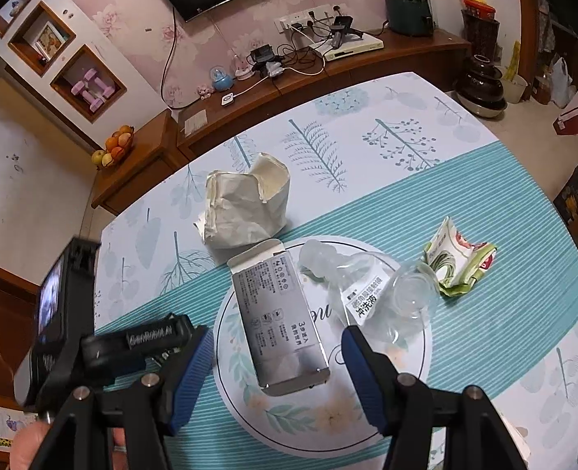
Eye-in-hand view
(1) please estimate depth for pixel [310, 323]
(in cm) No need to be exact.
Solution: 19 cm
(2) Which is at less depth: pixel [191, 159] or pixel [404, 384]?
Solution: pixel [404, 384]
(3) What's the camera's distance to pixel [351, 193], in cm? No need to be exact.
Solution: 25 cm
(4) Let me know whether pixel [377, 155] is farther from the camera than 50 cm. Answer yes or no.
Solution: no
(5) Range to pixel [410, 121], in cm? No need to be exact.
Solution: 28 cm
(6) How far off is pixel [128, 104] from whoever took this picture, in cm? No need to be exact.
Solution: 99 cm
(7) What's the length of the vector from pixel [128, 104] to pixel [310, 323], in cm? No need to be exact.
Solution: 139 cm
